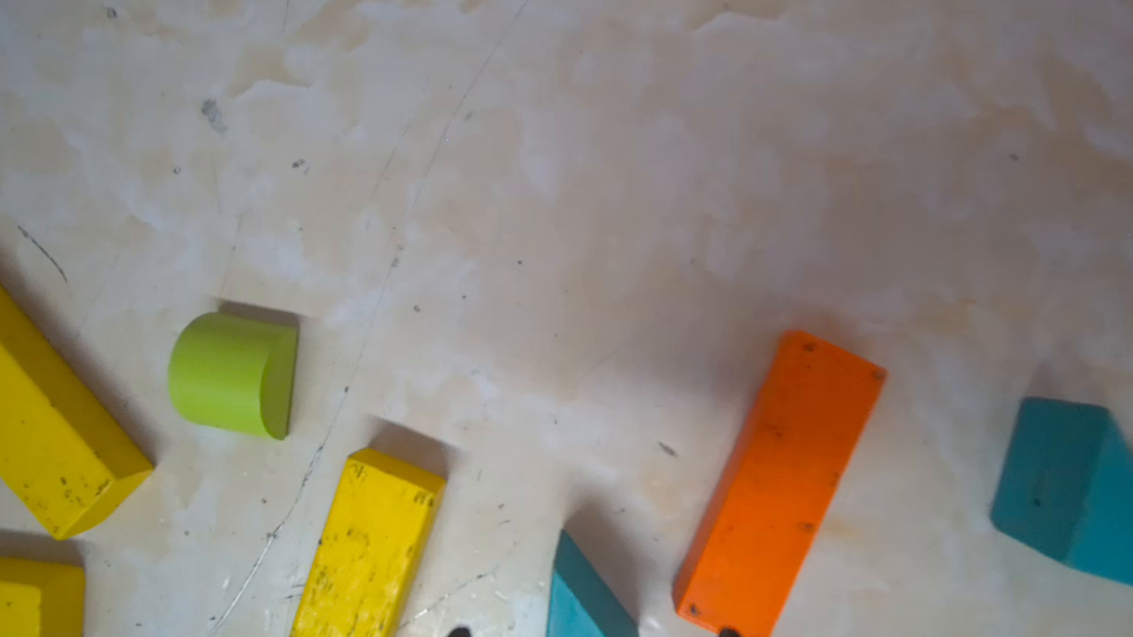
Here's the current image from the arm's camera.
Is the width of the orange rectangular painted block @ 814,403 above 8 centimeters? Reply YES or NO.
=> NO.
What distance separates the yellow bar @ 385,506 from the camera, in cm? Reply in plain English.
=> The camera sees the yellow bar @ 385,506 at a depth of 16.4 centimeters.
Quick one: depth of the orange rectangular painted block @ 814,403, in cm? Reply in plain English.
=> Along the camera's viewing axis, the orange rectangular painted block @ 814,403 is 16.0 centimeters out.
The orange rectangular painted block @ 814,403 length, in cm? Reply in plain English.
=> Measured along its longest side, the orange rectangular painted block @ 814,403 is about 9.0 centimeters.
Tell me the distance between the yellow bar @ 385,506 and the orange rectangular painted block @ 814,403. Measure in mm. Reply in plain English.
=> The distance of the yellow bar @ 385,506 from the orange rectangular painted block @ 814,403 is about 137 millimeters.
